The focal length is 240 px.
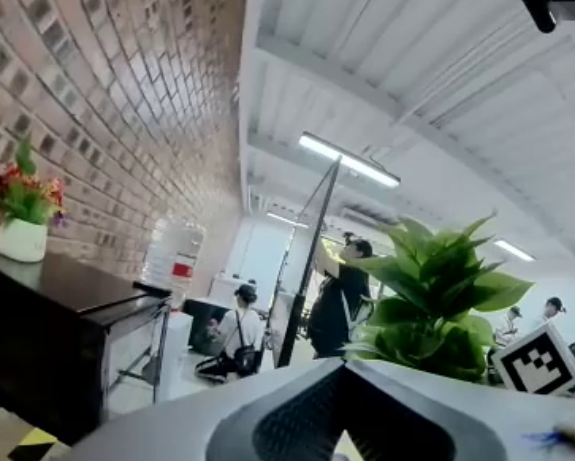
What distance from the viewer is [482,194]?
7.952ft

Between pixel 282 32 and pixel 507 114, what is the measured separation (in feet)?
6.594

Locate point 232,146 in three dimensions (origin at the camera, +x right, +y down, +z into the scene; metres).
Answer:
(-0.610, -0.879, 2.565)

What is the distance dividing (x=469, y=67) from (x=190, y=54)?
5.471 ft

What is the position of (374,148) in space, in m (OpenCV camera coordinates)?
(0.991, -1.006, 2.635)

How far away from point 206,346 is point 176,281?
6.484 ft

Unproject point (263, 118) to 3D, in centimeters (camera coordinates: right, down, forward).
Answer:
(-35.5, -143.2, 302.2)

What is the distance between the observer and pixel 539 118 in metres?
1.132

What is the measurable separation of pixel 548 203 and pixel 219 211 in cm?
430.7

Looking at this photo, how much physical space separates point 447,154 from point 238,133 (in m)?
2.170

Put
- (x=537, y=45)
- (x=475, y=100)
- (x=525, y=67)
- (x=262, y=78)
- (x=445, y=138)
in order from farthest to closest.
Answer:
1. (x=262, y=78)
2. (x=445, y=138)
3. (x=475, y=100)
4. (x=525, y=67)
5. (x=537, y=45)

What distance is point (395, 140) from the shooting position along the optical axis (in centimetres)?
238.0

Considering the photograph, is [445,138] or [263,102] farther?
[263,102]

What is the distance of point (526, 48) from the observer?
805mm

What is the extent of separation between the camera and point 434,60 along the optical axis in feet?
4.389

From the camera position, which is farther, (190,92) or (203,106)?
(203,106)

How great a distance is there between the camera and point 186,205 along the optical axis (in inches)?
72.66

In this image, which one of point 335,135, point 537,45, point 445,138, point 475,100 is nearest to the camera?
point 537,45

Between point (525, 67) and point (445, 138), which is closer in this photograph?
point (525, 67)

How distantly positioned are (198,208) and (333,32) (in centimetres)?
181.2

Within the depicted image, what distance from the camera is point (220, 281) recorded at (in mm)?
4248

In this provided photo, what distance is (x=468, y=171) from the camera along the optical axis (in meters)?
1.985

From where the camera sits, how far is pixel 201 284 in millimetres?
3402
